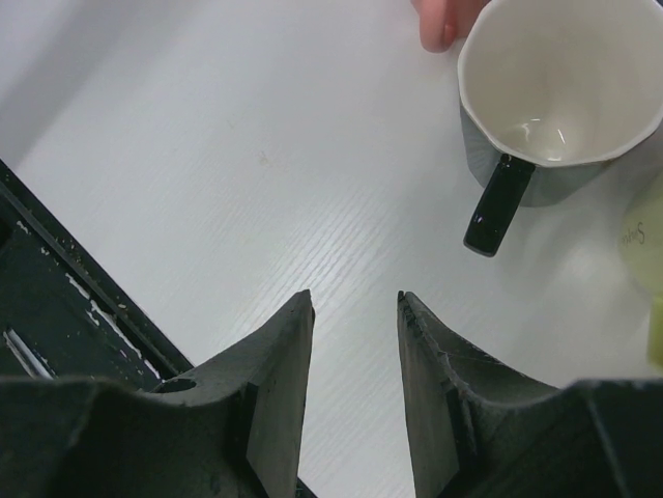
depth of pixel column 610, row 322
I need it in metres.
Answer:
0.247 metres
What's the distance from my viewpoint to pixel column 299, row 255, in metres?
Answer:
0.307 metres
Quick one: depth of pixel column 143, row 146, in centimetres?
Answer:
35.8 centimetres
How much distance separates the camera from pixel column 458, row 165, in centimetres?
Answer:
28.6 centimetres
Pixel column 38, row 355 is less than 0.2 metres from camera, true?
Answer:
no
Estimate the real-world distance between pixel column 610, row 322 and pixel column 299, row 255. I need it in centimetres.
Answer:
19.6 centimetres
